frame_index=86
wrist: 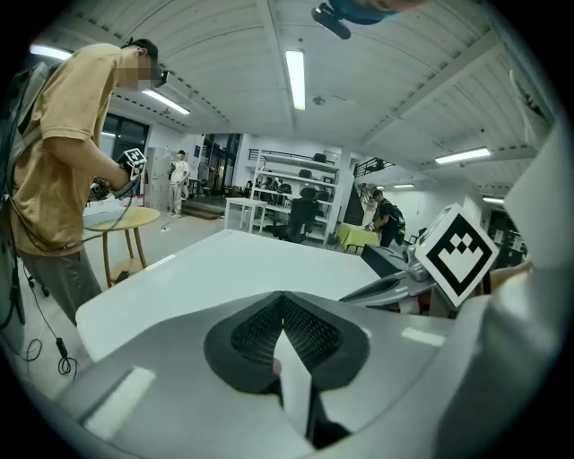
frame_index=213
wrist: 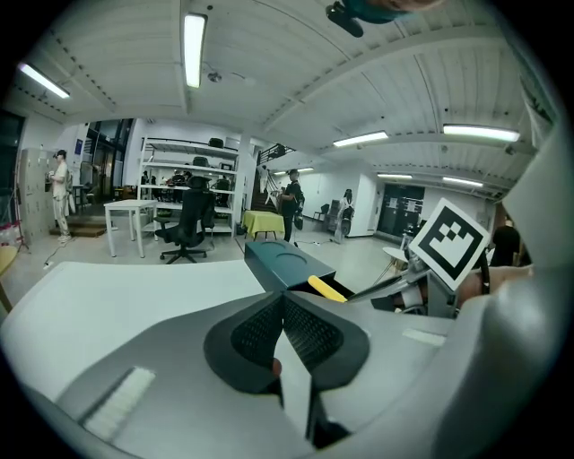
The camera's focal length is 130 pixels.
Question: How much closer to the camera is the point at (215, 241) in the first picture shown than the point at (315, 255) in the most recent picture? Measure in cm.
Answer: 237

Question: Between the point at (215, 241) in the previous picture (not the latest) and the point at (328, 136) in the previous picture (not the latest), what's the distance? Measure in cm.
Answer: 399

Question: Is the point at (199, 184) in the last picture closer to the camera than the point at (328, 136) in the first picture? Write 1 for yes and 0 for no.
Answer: 1

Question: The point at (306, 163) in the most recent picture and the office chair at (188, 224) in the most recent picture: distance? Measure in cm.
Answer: 526

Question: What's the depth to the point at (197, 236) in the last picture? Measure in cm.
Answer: 152

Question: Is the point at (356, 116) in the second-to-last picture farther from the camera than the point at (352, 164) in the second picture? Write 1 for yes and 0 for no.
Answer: 0

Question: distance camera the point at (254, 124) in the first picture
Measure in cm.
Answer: 331

